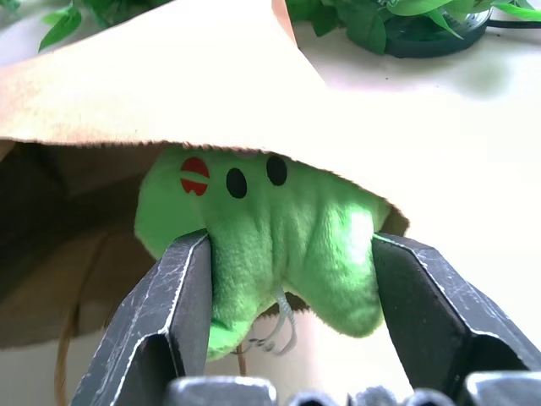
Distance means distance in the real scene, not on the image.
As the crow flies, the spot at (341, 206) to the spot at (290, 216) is 0.6 inches.
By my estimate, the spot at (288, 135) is 3.4 inches from the camera.
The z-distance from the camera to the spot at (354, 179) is 3.6 inches.
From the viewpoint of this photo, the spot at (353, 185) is 3.7 inches away.
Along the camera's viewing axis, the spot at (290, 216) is 3.5 inches out.
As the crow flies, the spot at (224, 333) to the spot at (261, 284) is 0.7 inches.
